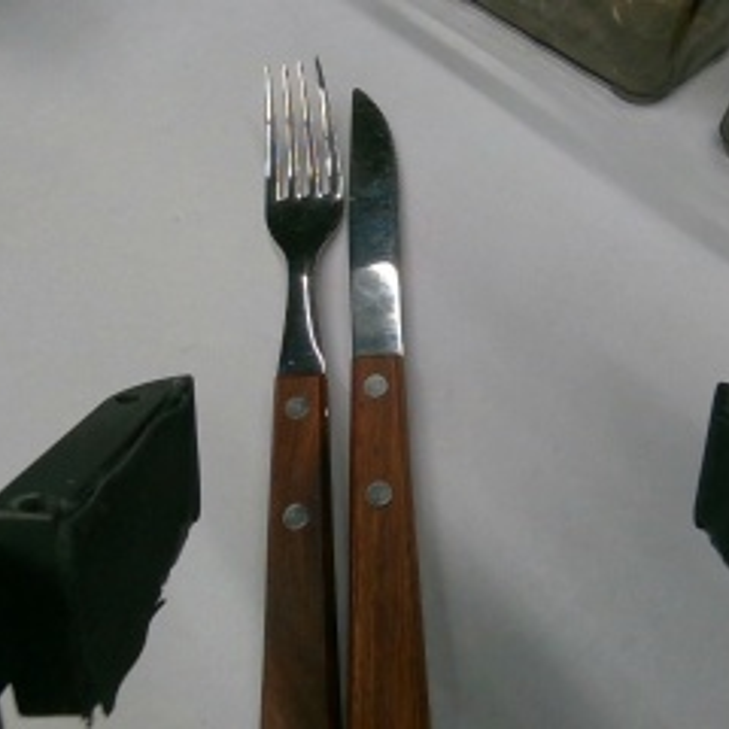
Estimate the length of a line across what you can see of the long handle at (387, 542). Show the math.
True span ~ 1.4 cm
Edge pixels: (350, 542), (414, 542)
Span in pixels = 414 - 350 = 64 px
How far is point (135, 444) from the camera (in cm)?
7.5
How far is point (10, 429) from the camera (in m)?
0.175
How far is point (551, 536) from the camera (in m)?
0.148
